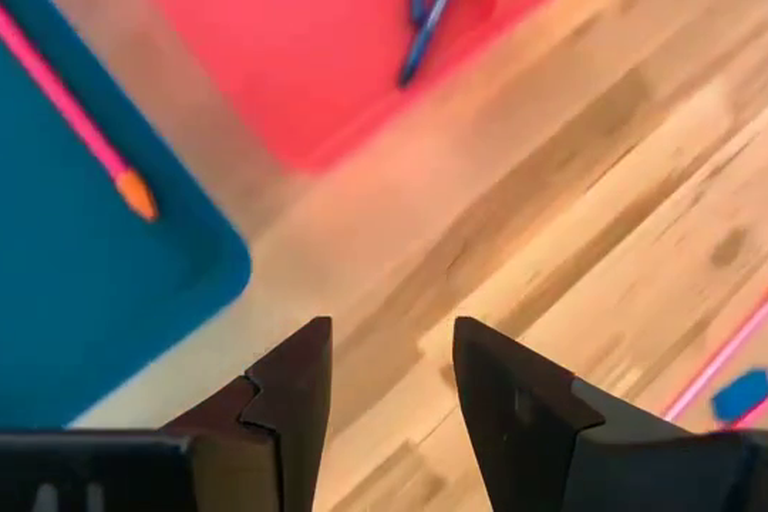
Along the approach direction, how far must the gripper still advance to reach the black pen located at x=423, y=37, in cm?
18.3 centimetres.
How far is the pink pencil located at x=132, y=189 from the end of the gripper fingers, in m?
0.174 metres.
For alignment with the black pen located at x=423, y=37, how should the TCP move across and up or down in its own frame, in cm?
Right by 2.5 centimetres and up by 8.5 centimetres.
